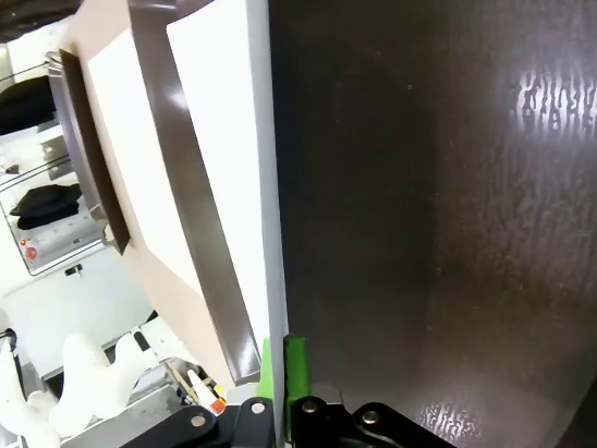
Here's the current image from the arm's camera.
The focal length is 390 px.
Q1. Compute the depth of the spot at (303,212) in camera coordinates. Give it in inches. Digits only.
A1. 7.6

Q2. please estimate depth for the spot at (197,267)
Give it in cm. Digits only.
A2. 30.4

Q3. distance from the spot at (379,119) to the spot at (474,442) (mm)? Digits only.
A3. 148

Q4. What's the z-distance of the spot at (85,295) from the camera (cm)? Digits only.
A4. 435.9

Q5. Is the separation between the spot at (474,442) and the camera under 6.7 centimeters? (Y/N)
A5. N

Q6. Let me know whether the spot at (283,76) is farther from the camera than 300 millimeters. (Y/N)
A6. N

